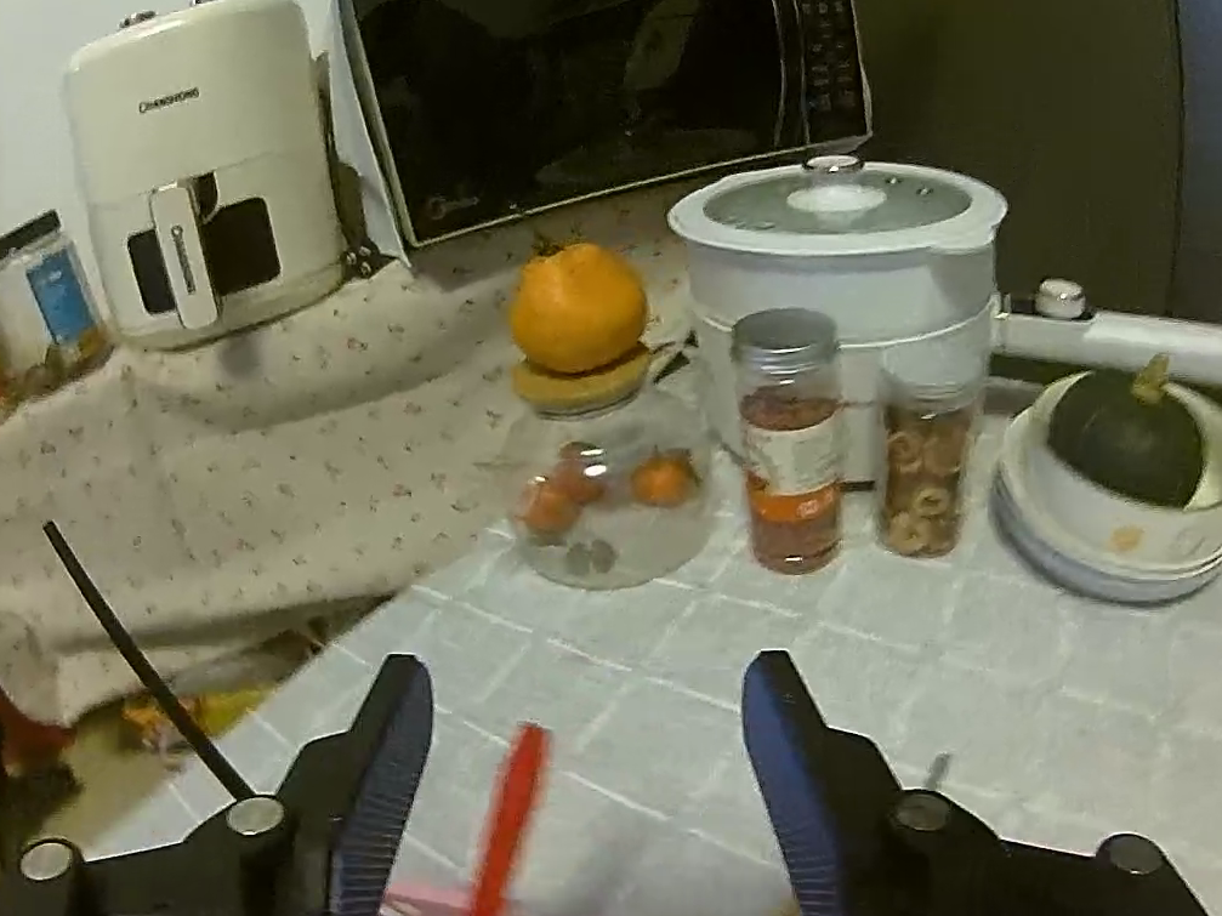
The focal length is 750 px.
Which direction, right or left, would a camera pan that heads toward the white cooker?
right
Suppose the squash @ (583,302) is to be moved into the white cooker's column of the photo. Is the needed shift toward the left?
no
